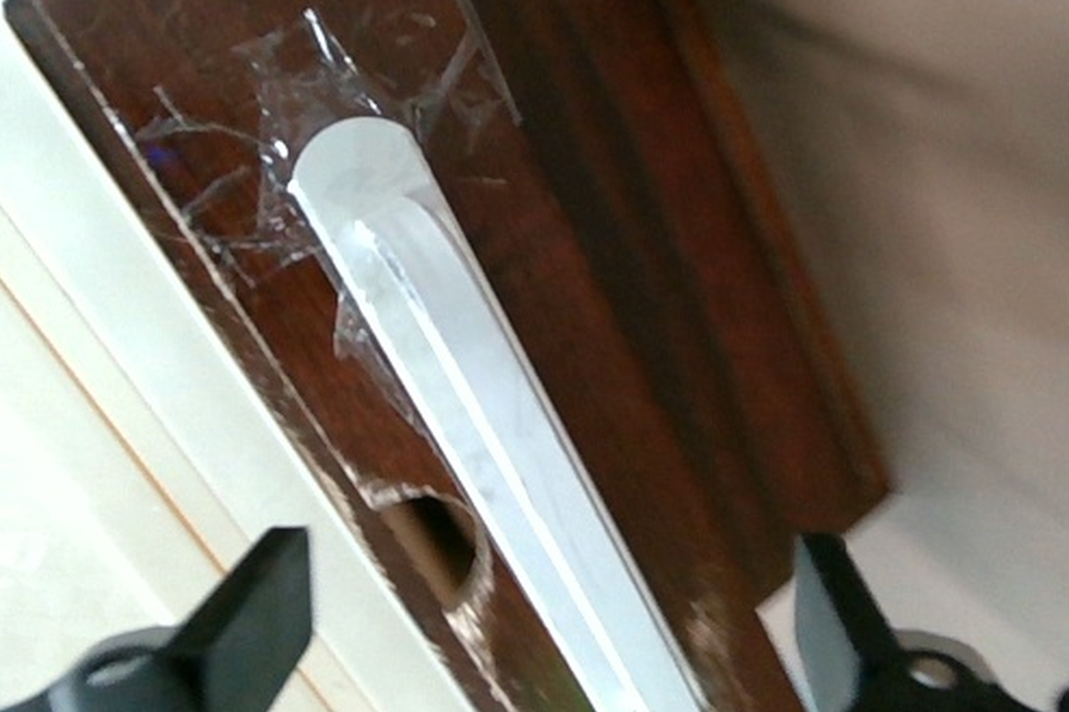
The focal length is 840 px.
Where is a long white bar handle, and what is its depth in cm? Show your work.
Pixel: (366, 189)
Endpoints: (447, 463), (551, 409)
Size in the image = √((551 - 447)² + (463 - 409)²) = 117 px
Real size ≈ 3.6 cm
Distance from the camera = focal length × real size / size in the image = 840 × 3.6 / 117 = 25.8 cm
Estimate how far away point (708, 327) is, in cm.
38.4
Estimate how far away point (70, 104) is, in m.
0.24
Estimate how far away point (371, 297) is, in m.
0.25
